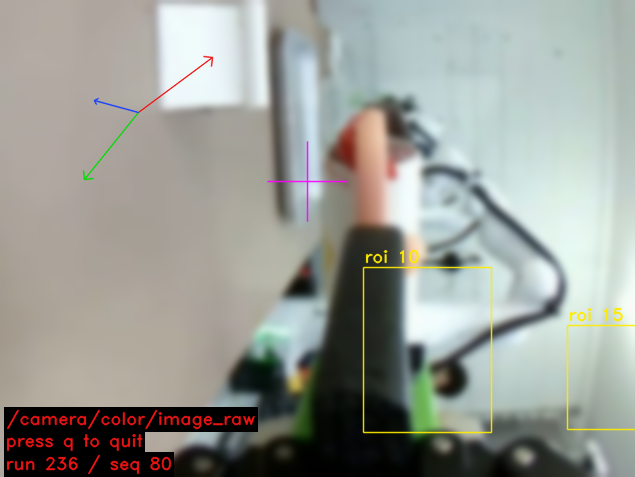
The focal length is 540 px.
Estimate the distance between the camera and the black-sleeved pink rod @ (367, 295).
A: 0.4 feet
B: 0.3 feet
A
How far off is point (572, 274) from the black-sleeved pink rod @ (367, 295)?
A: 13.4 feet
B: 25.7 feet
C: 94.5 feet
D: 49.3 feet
A
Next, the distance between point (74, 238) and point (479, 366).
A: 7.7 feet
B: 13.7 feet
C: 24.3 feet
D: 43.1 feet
B
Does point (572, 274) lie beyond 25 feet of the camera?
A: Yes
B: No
B
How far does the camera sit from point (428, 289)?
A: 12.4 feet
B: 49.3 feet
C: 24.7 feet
A
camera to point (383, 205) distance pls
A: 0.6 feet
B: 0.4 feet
A
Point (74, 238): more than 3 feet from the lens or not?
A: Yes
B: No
B
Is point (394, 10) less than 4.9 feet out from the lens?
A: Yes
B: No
B
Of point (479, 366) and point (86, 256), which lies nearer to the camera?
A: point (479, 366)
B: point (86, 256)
B
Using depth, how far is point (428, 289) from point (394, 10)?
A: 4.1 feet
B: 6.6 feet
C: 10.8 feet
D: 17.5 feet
B
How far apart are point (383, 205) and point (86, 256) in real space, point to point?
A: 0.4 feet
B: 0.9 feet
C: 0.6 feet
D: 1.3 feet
B
